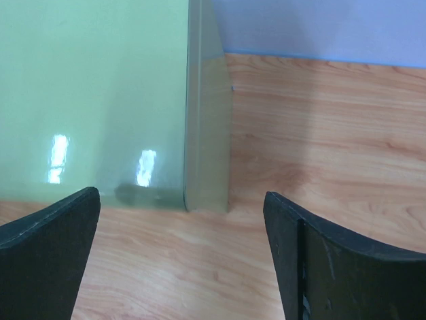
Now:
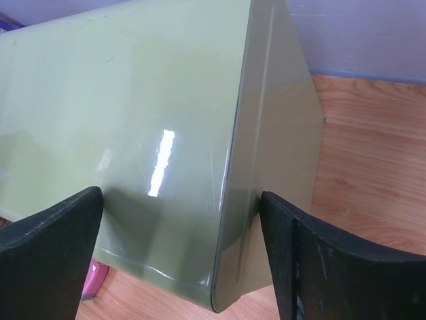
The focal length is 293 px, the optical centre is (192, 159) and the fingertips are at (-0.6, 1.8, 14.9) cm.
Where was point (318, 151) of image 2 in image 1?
[230, 114]
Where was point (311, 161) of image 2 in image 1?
[226, 122]
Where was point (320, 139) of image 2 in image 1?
[230, 104]
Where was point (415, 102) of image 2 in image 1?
[293, 71]
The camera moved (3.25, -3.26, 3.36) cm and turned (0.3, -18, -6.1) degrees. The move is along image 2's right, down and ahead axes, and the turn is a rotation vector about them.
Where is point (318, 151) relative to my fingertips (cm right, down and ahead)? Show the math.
Same point in image 1: (230, 114)
Lens distortion: small
Without the rotation = (230, 114) rotated by (-0.3, 18, 6.1) degrees = (336, 121)
Shift in y = 121 − 151 = -30 px
Pixels from centre = 121 − 159 = -38 px
Depth = (focal length × move down − pixels from centre × move ahead) / shift = (293 × (-3.26) − (-38) × 3.36) / (-30) = (-955.18 − (-127.68)) / (-30) = -827.5 / (-30) = 27.6 cm
Right of the camera ≈ 12.1 cm
Down from the camera ≈ -0.8 cm
Offset = (right, down, depth) − fingertips = (12.1, -0.8, 27.6) − (-0.6, 1.8, 14.9) = (12.7, -2.6, 12.7) cm
Between the fingers? no
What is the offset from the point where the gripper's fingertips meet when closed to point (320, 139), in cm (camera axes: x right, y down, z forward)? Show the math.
Same point in image 1: (230, 104)
Lens distortion: small
Without the rotation = (230, 104) rotated by (-0.3, 18, 6.1) degrees = (337, 110)
Shift in y = 110 − 139 = -29 px
Pixels from centre = 110 − 159 = -49 px
Depth = (focal length × move down − pixels from centre × move ahead) / shift = (293 × (-3.26) − (-49) × 3.36) / (-29) = (-955.18 − (-164.64)) / (-29) = -790.54 / (-29) = 27.3 cm
Right of the camera = (x − centre x) × depth / focal length = (320 − 192) × 27.3 / 293 = 11.9 cm
Down from the camera = (y − centre y) × depth / focal length = (139 − 159) × 27.3 / 293 = -1.9 cm
Offset = (right, down, depth) − fingertips = (11.9, -1.9, 27.3) − (-0.6, 1.8, 14.9) = (12.5, -3.7, 12.4) cm
Between the fingers? no
